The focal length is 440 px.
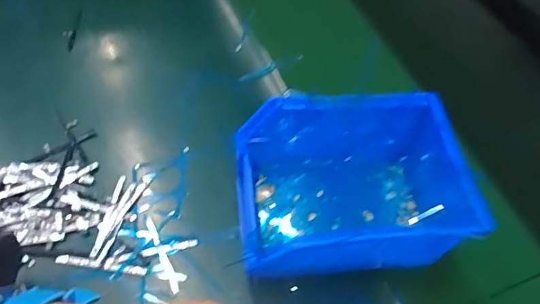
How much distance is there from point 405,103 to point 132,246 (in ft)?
0.69

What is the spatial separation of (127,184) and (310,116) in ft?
0.47

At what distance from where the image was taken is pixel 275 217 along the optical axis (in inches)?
12.04

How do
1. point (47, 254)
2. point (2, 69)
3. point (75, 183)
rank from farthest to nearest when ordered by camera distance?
point (2, 69), point (75, 183), point (47, 254)

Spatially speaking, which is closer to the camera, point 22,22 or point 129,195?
point 129,195

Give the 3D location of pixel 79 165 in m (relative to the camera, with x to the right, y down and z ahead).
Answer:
(-0.143, 0.011, 0.336)

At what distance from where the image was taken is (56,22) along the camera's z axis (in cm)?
46.2

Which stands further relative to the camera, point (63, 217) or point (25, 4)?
point (25, 4)

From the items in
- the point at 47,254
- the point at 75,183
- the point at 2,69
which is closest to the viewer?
the point at 47,254

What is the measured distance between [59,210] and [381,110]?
235mm

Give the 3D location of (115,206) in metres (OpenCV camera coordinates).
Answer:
(-0.111, 0.039, 0.320)

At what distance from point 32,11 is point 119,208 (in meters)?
0.28

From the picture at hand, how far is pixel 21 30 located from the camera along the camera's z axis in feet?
1.53

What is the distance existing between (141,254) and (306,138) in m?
0.14

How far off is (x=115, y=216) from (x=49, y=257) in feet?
0.16

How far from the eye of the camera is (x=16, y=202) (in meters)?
0.31

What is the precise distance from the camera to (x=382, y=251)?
10.89 inches

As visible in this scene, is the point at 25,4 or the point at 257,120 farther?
the point at 25,4

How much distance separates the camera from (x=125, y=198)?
12.75 inches

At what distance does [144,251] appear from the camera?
30.3 centimetres

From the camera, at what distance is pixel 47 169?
1.077 feet

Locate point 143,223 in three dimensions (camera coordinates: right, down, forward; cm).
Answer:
(-9.0, 5.1, 31.8)

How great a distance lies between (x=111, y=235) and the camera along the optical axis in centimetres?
30.9
